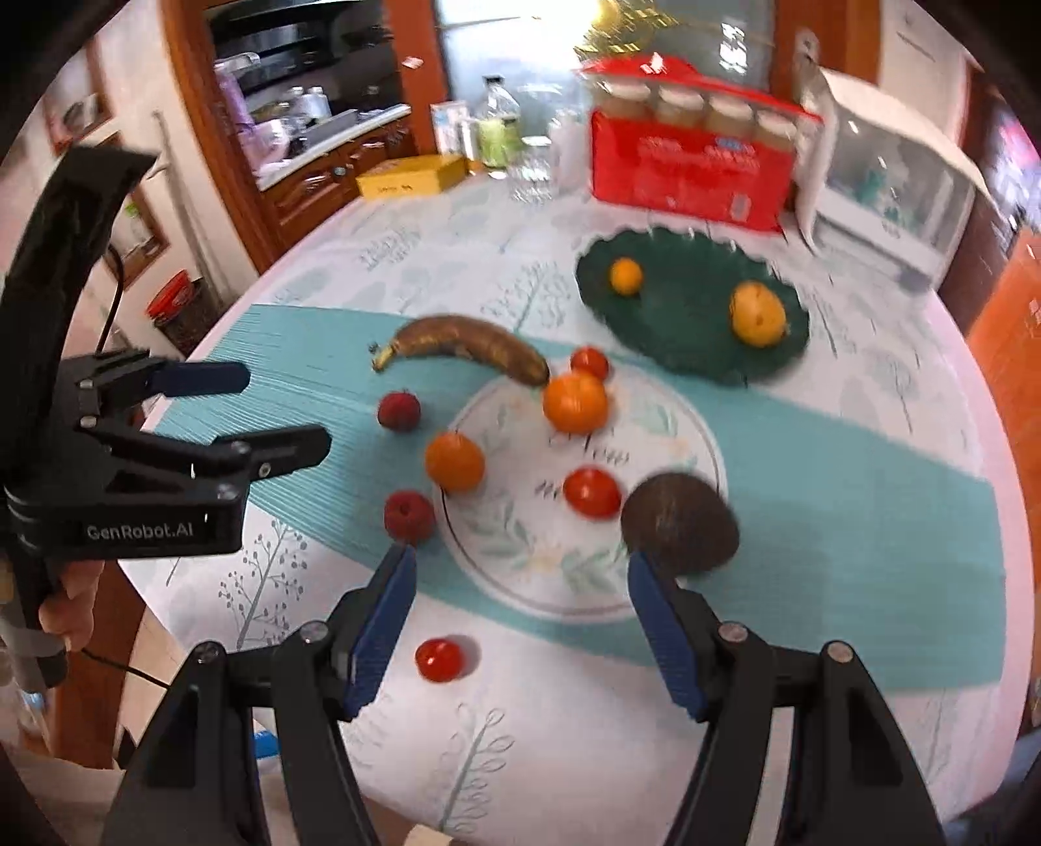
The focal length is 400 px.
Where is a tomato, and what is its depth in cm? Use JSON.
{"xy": [590, 493], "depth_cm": 23.2}
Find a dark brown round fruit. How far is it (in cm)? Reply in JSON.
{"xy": [680, 524], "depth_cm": 18.9}
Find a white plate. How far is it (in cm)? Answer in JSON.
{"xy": [540, 560], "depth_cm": 23.7}
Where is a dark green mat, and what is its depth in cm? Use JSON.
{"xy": [689, 332], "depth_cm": 32.6}
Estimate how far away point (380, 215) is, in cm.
54.3
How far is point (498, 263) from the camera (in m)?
0.415
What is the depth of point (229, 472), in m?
0.102
